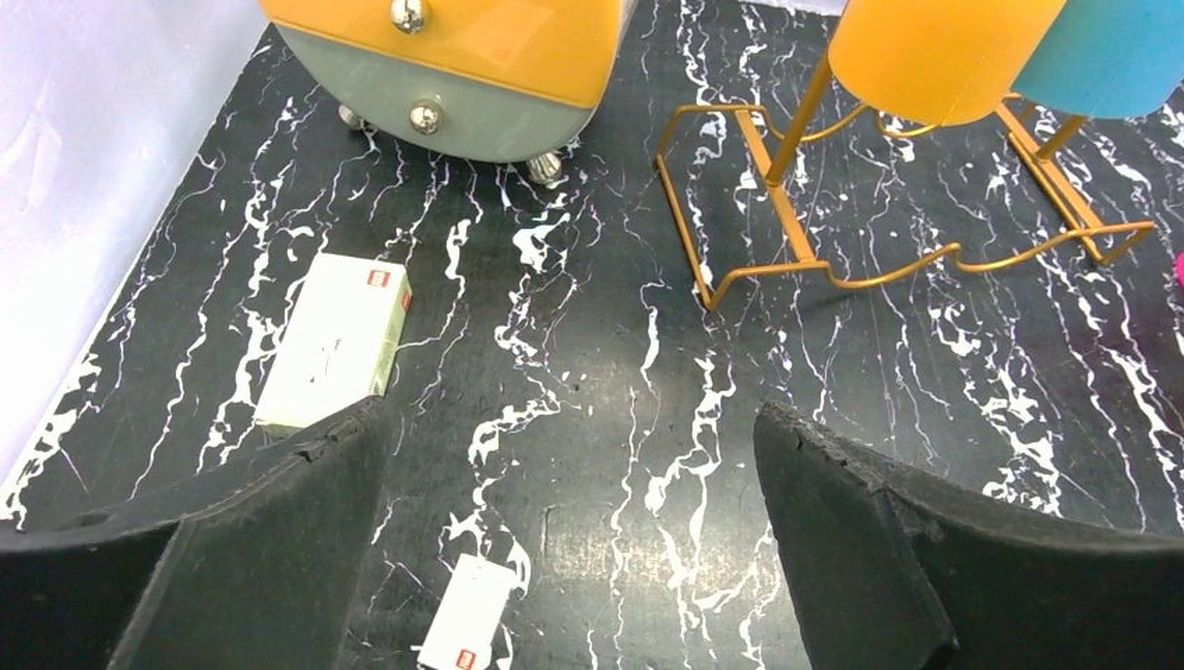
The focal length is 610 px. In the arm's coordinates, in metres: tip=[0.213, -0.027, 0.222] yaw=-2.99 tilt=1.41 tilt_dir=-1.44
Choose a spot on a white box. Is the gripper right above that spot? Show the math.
White box: at (334, 359)
Spot straight below the gripper: (535, 566)
Gap right in the image ≈ -0.118 m
Gap up in the image ≈ 0.102 m
Image right, in the arm's axes = (cos(yaw), sin(yaw)) = (cos(-2.99), sin(-2.99)) = (-0.989, -0.151)
Image up, in the arm's axes = (-sin(yaw), cos(yaw)) = (0.151, -0.989)
Move = gap right × image right + gap up × image up = -0.118 × (-0.989, -0.151) + 0.102 × (0.151, -0.989) = (0.132, -0.083) m
Target = tip + move = (0.213, -0.027) + (0.132, -0.083) = (0.345, -0.110) m
Distance to move = √(0.132² + (-0.083)²) = 0.156 m
Lined up (within 0.02 m)? 0.156 ≥ 0.02, so no
